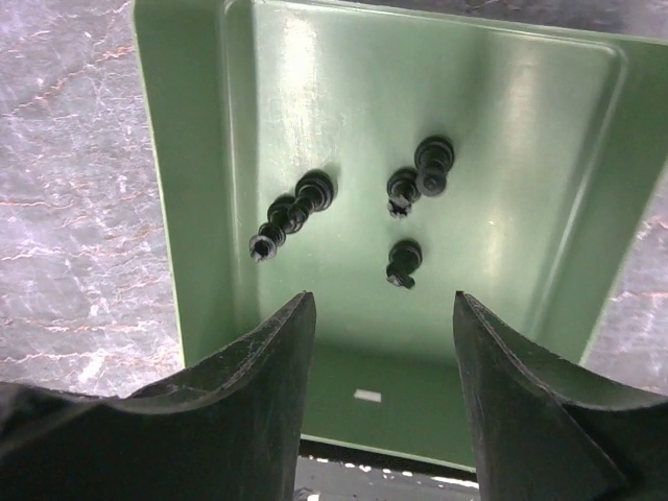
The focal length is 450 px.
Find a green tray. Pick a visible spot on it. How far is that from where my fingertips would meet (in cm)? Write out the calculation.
Where the fingertips would meet: pixel (383, 304), depth ~ 14.9 cm
Green tray: pixel (297, 88), depth ~ 20.7 cm
Ahead = object depth - fingertip depth = 20.7 - 14.9 = 5.8 cm
Right of the fingertips ~ -4.0 cm
Down from the fingertips ~ -9.3 cm
Distance = sqrt(ahead**2 + right**2 + down**2) = sqrt(5.8**2 + (-4.0)**2 + (-9.3)**2) = 11.7 cm
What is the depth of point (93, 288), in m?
0.285
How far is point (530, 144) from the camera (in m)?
0.206
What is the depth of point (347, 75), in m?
0.201
